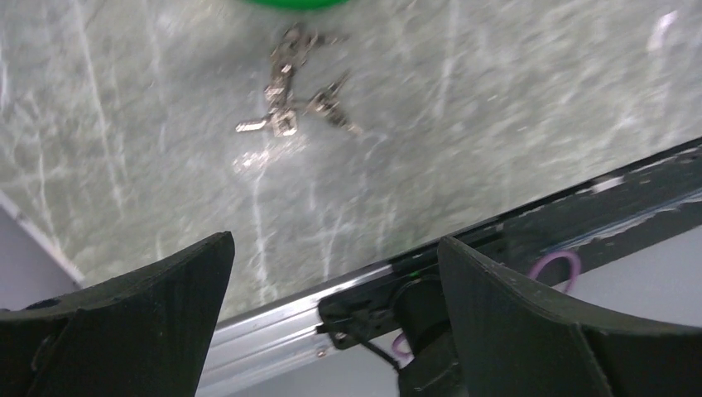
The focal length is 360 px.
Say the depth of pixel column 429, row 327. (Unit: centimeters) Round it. 30cm
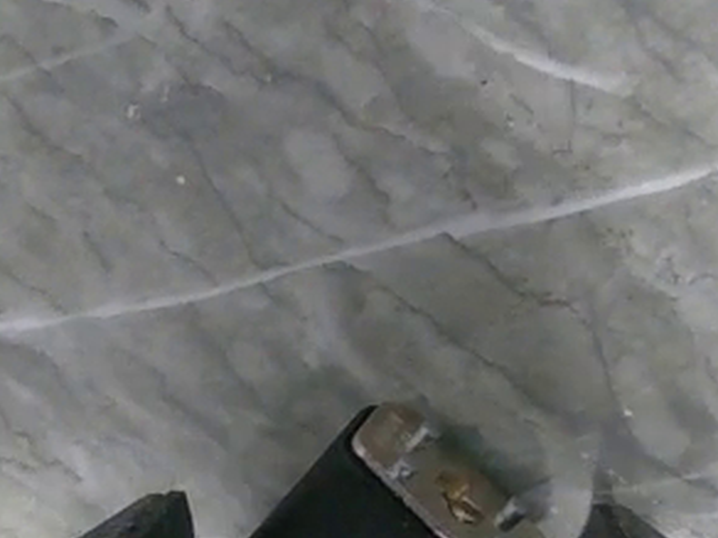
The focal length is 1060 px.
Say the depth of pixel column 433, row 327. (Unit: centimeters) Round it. 14cm
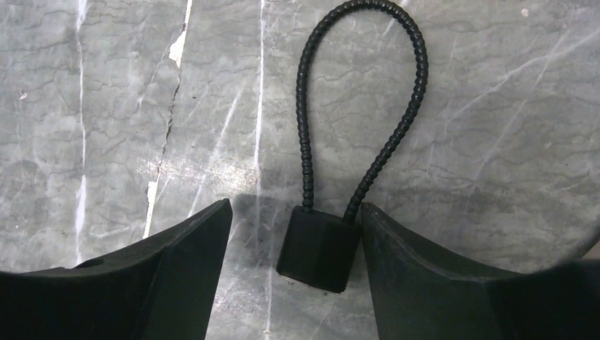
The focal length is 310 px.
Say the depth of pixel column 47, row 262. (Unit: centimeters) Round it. 17cm
